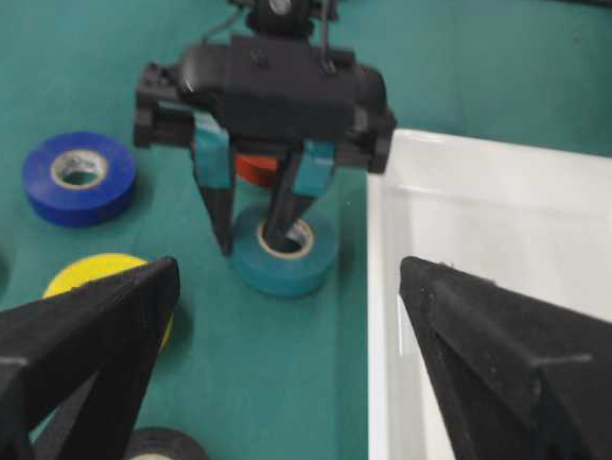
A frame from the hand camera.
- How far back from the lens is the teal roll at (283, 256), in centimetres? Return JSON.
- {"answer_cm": 41.8}
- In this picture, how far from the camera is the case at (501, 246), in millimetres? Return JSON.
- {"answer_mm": 484}
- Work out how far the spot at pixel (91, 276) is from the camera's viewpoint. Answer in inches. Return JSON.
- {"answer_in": 15.7}
